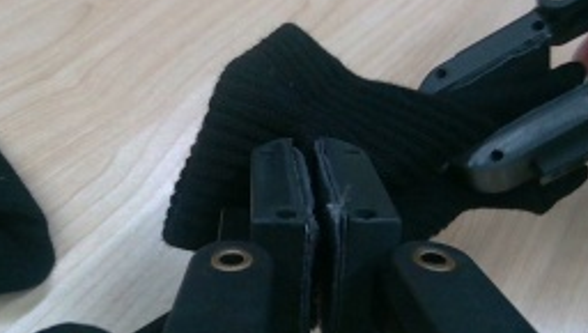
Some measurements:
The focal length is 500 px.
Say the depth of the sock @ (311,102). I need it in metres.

0.117

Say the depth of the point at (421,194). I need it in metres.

0.137

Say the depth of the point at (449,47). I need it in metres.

0.300

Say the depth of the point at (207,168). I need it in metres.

0.114

